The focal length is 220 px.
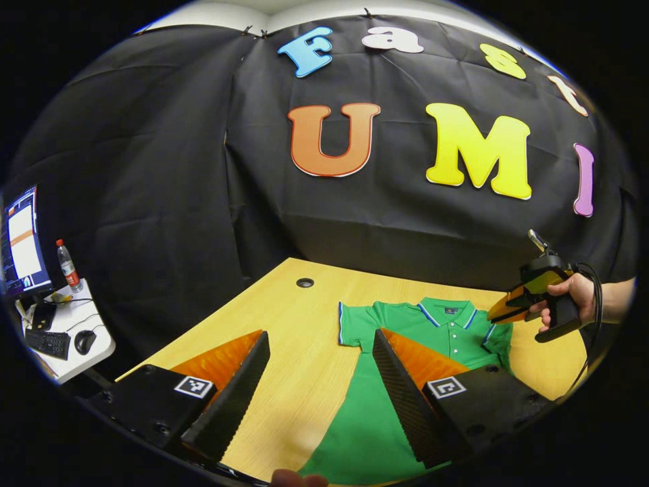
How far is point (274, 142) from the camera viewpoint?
2.039ft

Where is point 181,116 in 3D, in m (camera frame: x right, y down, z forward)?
(-0.461, -0.471, 0.462)

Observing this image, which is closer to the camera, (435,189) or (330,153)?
(435,189)

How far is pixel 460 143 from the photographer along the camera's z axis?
43.2cm

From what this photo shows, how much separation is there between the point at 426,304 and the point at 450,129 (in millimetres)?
530

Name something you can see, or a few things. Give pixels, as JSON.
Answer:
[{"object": "monitor", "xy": [20, 240]}, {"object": "bottle", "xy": [68, 264]}, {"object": "white side desk", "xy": [99, 341]}]

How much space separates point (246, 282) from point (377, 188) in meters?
0.652

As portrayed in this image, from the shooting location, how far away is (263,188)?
0.666 metres

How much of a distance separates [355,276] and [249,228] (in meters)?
0.422

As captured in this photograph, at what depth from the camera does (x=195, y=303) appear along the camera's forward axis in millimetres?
691

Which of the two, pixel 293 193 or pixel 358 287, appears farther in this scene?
pixel 293 193

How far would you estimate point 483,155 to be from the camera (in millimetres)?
416

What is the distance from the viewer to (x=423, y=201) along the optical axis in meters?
0.530

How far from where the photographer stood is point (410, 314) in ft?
1.488

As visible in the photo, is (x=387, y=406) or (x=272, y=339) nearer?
(x=387, y=406)

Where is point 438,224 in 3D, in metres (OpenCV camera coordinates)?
(0.312, -0.059, 0.533)

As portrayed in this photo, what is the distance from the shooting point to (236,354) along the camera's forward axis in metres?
0.104

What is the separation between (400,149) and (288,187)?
366 mm
